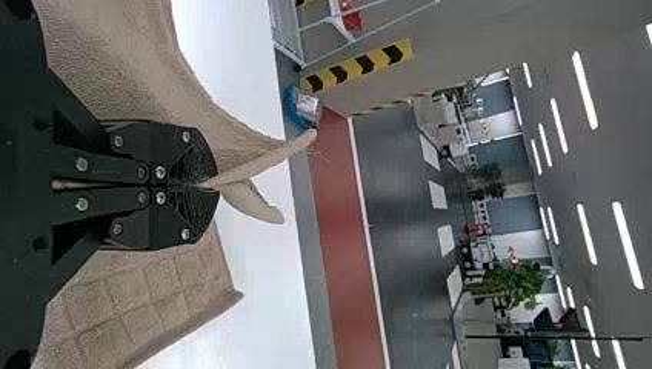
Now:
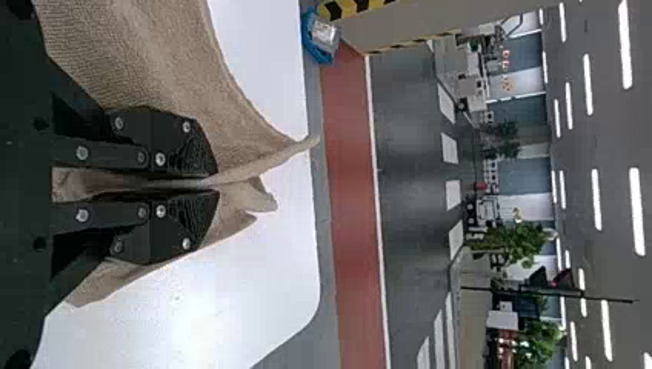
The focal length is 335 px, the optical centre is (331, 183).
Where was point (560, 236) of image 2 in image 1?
[558, 272]
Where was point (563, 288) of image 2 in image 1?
[570, 329]
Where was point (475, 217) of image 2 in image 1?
[472, 260]
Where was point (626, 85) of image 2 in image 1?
[593, 126]
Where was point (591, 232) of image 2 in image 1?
[587, 267]
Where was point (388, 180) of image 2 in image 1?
[379, 231]
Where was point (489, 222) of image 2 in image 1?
[486, 264]
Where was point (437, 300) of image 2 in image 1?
[443, 353]
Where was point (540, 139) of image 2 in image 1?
[523, 177]
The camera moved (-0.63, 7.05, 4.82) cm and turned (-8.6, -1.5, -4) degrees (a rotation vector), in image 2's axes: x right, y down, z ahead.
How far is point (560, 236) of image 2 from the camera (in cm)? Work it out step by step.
Same point in image 1: (558, 272)
Lens distortion: small
With the camera's turn undone = (558, 272) rotated by (8.6, 1.5, 4) degrees = (559, 236)
Shift in x = 559 − 560 = -1 px, too small to triangulate
Depth by eye ≈ 1185.1 cm
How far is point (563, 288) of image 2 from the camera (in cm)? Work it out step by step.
Same point in image 1: (570, 329)
Lens distortion: small
With the camera's turn undone = (570, 329) rotated by (8.6, 1.5, 4) degrees = (561, 290)
Shift in x = 561 − 563 = -2 px, too small to triangulate
Depth by eye ≈ 530.1 cm
